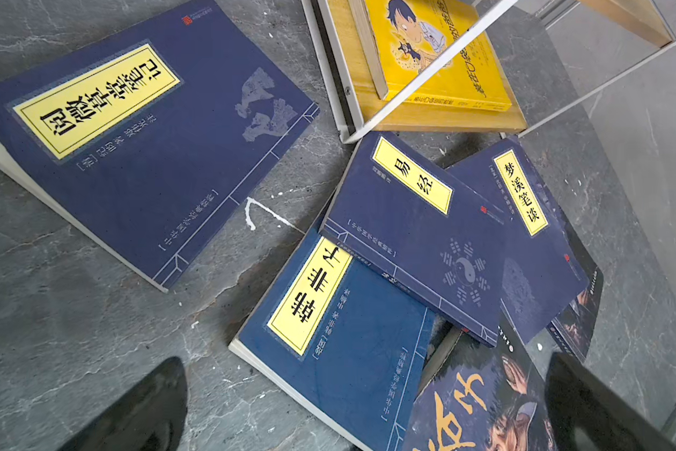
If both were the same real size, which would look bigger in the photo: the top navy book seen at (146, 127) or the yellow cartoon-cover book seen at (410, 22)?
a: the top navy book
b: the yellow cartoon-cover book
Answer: a
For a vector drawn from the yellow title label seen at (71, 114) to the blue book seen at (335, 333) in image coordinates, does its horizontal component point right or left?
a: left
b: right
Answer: b
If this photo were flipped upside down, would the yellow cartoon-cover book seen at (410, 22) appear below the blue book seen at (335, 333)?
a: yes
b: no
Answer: a
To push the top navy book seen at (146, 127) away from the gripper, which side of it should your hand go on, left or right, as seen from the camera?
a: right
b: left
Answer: a
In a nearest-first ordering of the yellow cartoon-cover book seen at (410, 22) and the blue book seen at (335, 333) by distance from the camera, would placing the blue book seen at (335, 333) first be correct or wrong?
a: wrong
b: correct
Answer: b
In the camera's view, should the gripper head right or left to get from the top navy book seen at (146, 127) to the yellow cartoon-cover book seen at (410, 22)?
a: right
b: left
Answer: a
